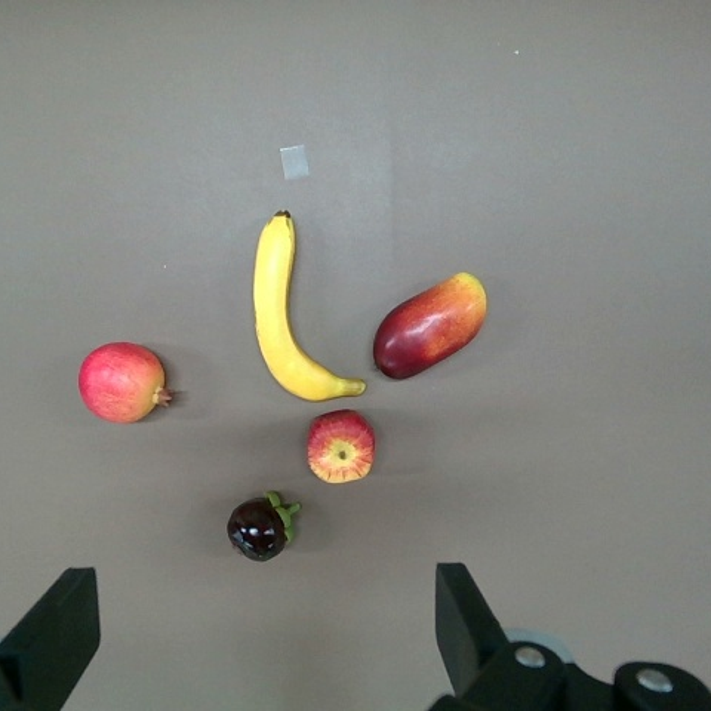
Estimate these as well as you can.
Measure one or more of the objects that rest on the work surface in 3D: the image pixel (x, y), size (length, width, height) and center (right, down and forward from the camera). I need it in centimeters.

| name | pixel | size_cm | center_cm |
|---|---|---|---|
| red apple | [122, 382] | [7.3, 7.0, 6.6] | [-21.6, 2.1, 53.5] |
| dark purple eggplant | [259, 529] | [6.0, 5.5, 5.5] | [-9.2, 16.5, 56.5] |
| yellow banana | [296, 372] | [18.5, 7.4, 3.3] | [-6.1, -3.6, 55.1] |

